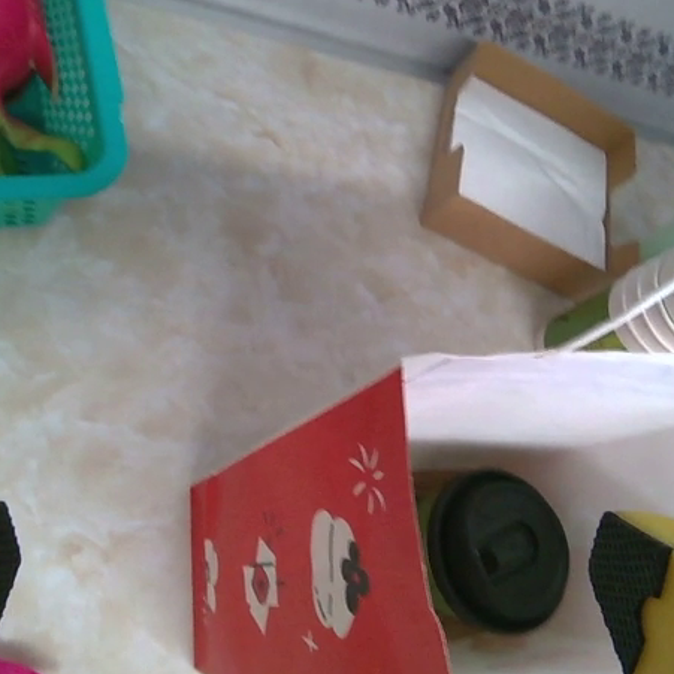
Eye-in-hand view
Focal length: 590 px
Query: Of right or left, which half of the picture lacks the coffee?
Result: left
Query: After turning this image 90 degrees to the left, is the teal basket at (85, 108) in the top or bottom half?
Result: bottom
